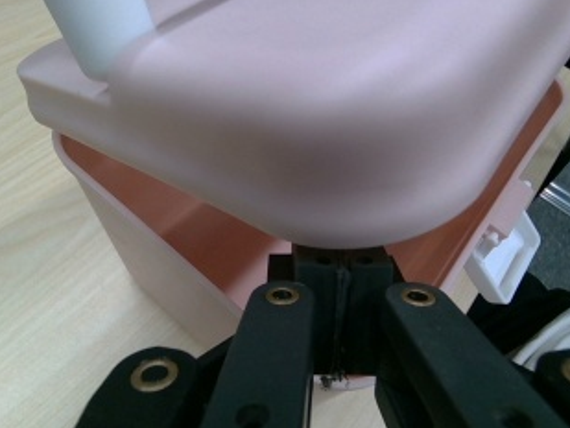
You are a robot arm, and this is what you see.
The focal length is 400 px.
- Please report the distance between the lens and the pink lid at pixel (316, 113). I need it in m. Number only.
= 0.07
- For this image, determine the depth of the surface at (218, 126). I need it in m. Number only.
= 0.08
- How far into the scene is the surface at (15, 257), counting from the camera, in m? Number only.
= 0.26
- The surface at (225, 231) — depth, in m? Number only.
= 0.28
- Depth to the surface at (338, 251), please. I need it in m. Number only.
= 0.09
